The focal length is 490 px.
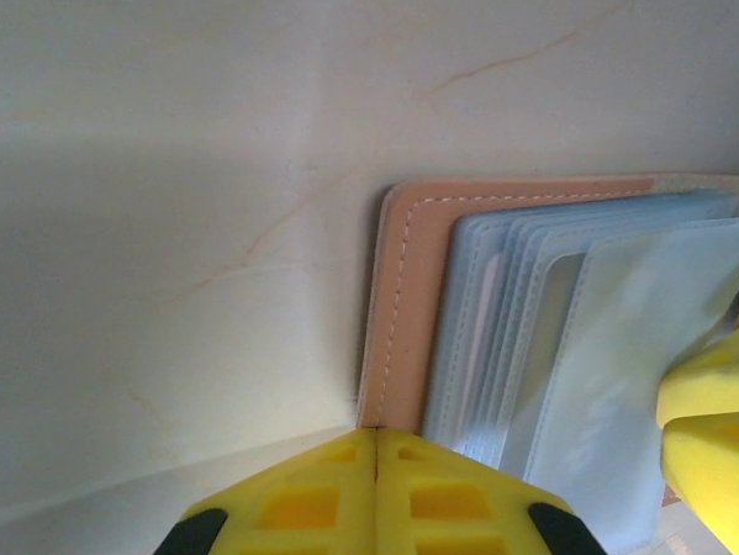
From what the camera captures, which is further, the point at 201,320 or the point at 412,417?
the point at 412,417

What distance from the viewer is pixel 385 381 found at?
8.8 cm

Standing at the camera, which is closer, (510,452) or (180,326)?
(180,326)

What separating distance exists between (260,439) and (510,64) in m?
0.075

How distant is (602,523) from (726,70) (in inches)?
4.57

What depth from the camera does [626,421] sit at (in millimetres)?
119

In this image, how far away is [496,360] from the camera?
0.091 meters

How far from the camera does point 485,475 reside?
2.84 inches

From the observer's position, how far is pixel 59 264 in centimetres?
6.0

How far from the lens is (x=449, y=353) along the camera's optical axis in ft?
0.288

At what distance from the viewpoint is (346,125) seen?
0.068 metres

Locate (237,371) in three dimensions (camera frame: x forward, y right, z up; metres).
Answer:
(0.078, -0.021, -0.015)

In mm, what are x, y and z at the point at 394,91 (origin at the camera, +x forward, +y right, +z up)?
(69, 4, 27)

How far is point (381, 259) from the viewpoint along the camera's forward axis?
0.078 meters

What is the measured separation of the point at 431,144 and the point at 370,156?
10mm

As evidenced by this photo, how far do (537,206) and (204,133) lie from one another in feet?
0.187

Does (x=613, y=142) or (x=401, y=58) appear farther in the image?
(x=613, y=142)

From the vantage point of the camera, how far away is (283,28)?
0.060m

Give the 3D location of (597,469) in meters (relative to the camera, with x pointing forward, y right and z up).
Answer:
(0.122, 0.058, -0.049)

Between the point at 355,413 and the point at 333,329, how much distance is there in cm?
2.0
